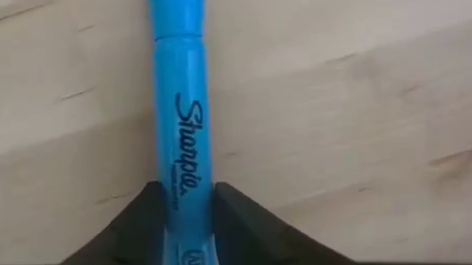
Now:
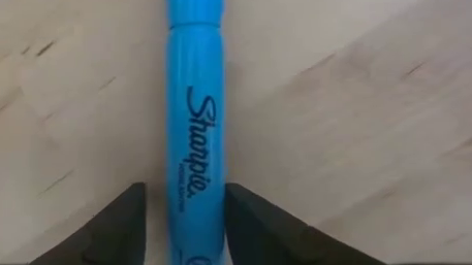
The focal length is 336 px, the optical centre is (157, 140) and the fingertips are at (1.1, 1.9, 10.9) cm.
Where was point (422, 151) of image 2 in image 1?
[400, 158]
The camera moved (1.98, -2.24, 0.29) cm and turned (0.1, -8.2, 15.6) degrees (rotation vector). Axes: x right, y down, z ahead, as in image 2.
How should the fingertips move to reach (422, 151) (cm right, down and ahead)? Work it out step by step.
Match in image 1: (400, 158)
Lens distortion: small
Without the rotation = (400, 158) rotated by (-0.1, 8.2, -15.6) degrees = (477, 79)
Disparity in y = 79 - 151 = -72 px
Pixels from centre = 79 - 140 = -61 px
Depth = (focal length × move down - pixels from centre × move ahead) / disparity = (336 × (-2.24) - (-61) × 0.29) / (-72) = (-752.64 - (-17.69)) / (-72) = -734.95 / (-72) = 10.2 cm
Right of the camera ≈ 8.2 cm
Down from the camera ≈ 0.3 cm
Offset = (right, down, depth) - fingertips = (8.2, 0.3, 10.2) - (1.1, 1.9, 10.9) = (7.1, -1.6, -0.7) cm
Between the fingers? no
